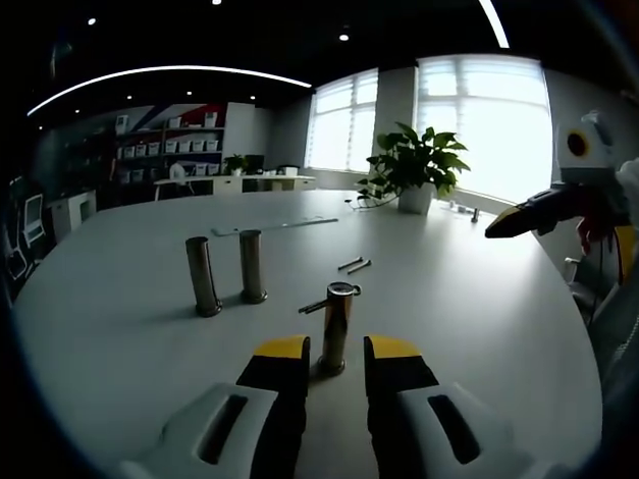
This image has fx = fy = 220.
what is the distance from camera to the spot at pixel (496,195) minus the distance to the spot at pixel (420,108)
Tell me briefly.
Approximately -0.53 m.
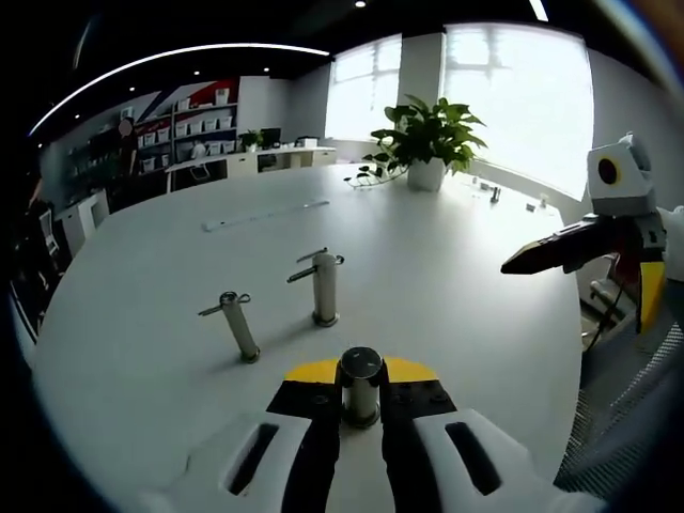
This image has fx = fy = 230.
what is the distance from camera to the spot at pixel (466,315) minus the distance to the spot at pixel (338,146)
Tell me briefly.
Approximately -3.49 m.
